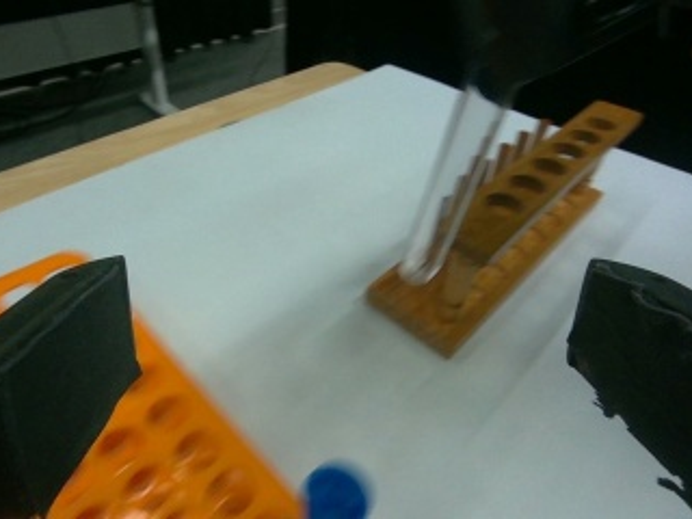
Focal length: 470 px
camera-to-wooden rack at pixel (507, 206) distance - 277 millimetres.
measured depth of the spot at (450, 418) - 263 millimetres.
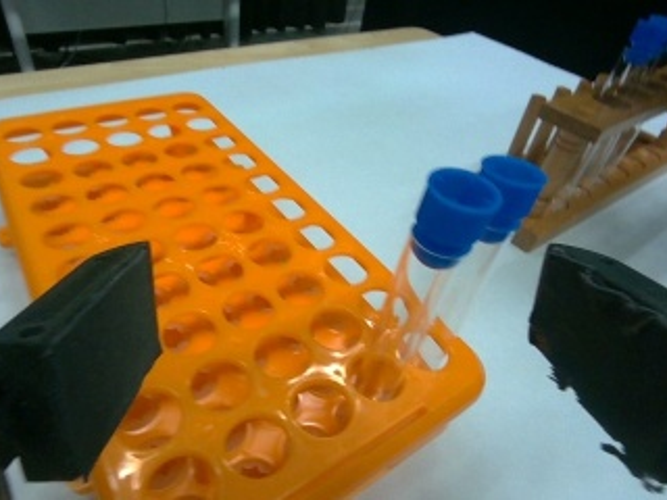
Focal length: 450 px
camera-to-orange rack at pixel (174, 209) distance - 199 millimetres.
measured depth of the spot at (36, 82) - 404 millimetres.
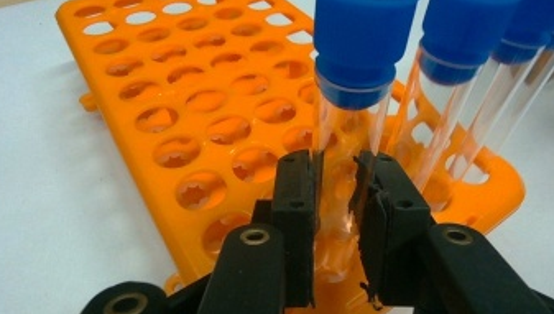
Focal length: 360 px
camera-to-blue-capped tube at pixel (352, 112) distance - 63 millimetres.
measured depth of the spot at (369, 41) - 54 millimetres.
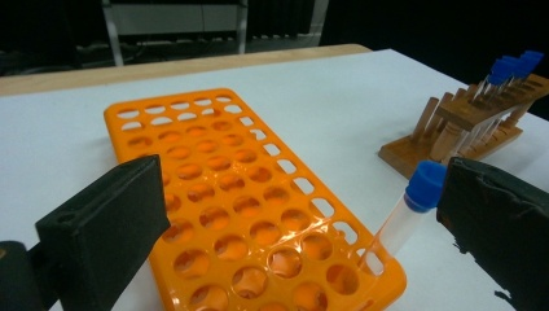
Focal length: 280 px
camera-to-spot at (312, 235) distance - 173 millimetres.
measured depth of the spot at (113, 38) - 1448 millimetres.
